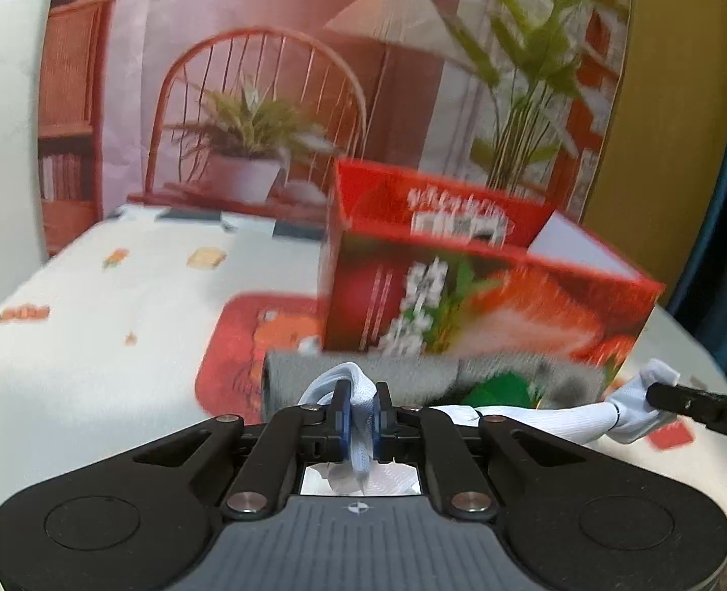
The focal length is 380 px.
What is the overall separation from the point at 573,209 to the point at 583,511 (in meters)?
0.846

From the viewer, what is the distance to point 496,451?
0.078m

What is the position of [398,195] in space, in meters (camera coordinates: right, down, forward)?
(0.043, -0.121, 0.446)

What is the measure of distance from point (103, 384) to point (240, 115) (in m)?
0.572

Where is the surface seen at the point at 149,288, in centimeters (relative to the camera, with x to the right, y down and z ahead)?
(-22.6, -0.7, 35.0)

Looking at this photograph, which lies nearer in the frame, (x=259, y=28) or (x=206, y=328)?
(x=206, y=328)

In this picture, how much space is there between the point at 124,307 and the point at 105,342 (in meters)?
0.054

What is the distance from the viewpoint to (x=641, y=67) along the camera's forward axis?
0.534 meters

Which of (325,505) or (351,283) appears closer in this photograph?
(325,505)

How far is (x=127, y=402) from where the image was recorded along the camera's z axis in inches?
8.79

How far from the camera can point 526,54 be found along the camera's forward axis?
57.1 centimetres

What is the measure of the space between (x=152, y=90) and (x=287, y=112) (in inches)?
11.55

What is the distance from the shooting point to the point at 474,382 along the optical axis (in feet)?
0.852

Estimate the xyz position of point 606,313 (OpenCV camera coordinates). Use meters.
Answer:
(0.211, 0.015, 0.278)

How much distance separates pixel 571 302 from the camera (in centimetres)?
26.8

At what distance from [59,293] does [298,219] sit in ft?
1.634

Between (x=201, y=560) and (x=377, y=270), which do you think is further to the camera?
(x=377, y=270)

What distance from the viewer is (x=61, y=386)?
21.3 cm

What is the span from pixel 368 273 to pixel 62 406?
9.66 inches

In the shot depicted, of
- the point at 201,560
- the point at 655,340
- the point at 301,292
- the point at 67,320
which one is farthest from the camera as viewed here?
the point at 655,340

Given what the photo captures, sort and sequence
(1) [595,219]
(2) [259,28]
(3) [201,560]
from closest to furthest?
(3) [201,560] → (2) [259,28] → (1) [595,219]

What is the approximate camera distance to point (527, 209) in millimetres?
464

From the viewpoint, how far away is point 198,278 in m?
0.386
